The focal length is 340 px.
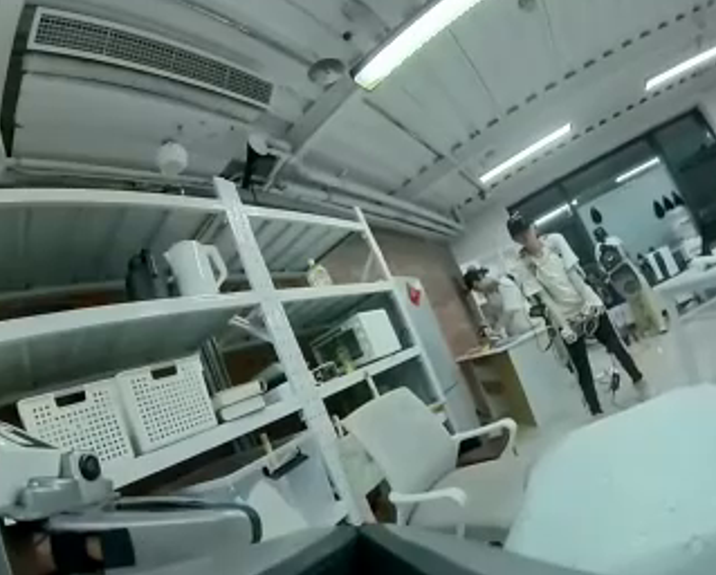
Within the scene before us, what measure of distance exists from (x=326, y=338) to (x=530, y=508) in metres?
1.491

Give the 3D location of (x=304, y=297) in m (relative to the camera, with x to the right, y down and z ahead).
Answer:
(-0.234, 0.041, 1.464)

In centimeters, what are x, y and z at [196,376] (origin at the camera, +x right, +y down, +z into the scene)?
(-47.6, 24.6, 90.5)

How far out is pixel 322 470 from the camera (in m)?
1.018

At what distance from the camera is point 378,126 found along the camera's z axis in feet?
9.785

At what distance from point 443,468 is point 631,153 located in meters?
5.290

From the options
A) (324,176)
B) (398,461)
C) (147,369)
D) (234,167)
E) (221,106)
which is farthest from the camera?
(324,176)

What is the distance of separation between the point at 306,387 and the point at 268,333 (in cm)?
26.0

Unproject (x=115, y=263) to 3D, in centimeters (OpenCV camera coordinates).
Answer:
(-106.2, -14.3, 132.1)

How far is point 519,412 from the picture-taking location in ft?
8.746

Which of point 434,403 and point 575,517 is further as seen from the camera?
point 434,403

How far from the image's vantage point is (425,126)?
323.4 centimetres

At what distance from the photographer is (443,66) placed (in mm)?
2513

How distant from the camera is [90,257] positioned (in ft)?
3.892

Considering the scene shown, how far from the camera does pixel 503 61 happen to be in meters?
2.640

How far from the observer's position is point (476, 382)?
3382 millimetres

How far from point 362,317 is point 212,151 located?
4.494 ft

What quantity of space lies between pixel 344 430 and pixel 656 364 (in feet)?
10.104

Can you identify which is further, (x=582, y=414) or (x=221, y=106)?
(x=582, y=414)

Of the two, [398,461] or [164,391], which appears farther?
[398,461]

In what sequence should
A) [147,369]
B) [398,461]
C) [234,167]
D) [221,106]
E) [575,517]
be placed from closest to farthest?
[575,517], [147,369], [398,461], [221,106], [234,167]

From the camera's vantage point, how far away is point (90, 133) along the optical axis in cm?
140.0

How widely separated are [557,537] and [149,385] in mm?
967
